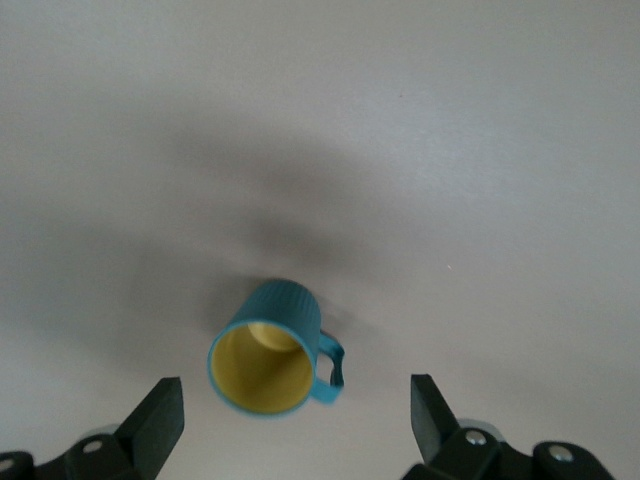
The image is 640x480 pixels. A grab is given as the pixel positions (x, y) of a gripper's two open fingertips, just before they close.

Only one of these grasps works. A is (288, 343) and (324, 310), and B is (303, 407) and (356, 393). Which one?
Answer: A

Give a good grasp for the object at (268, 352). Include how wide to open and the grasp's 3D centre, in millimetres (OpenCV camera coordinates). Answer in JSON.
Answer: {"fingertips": [[289, 340], [334, 328]], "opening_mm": 39, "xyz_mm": [-9, 75, 312]}

